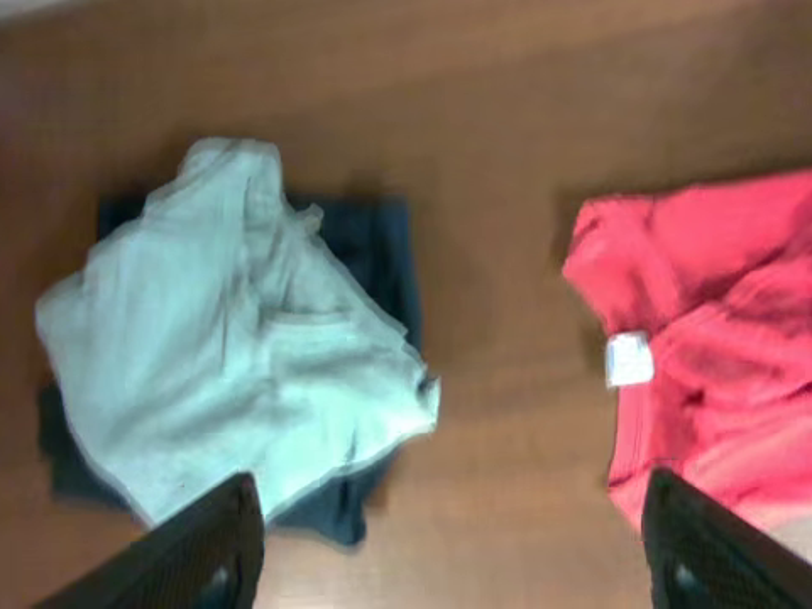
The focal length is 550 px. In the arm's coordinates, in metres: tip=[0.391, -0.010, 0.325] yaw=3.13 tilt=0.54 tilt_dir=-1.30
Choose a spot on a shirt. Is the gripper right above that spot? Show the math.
Shirt: at (794, 357)
Spot straight below the gripper: (525, 374)
Offset right in the picture ≈ 0.177 m
Offset up in the picture ≈ 0.017 m
Picture right, in the arm's axes = (cos(yaw), sin(yaw)) = (cos(3.13), sin(3.13)) = (-1.000, 0.012)
Picture up, in the arm's axes = (-sin(yaw), cos(yaw)) = (-0.012, -1.000)
Move = offset right × picture right + offset up × picture up = 0.177 × (-1.000, 0.012) + 0.017 × (-0.012, -1.000) = (-0.177, -0.015) m
Goal = tip + move = (0.391, -0.010) + (-0.177, -0.015) = (0.214, -0.025) m
Length of the move = √((-0.177)² + (-0.015)²) = 0.178 m
Lined up (within 0.02 m)? 0.178 ≥ 0.02, so no
